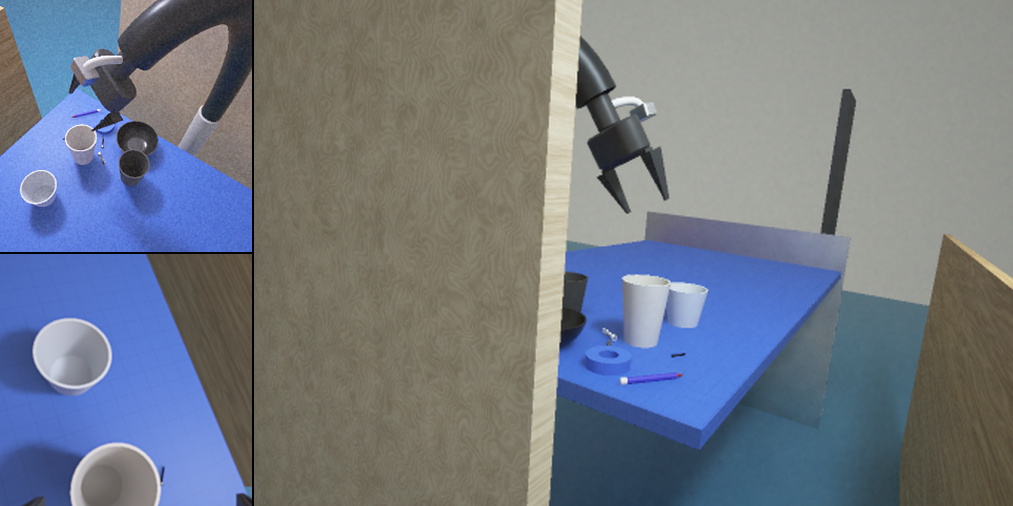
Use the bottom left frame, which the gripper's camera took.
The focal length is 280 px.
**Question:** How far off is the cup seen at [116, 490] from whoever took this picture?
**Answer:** That's 14.4 inches.

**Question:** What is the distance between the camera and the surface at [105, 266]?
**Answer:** Around 19.1 inches.

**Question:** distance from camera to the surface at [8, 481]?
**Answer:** The surface at [8, 481] sits about 13.7 inches away.

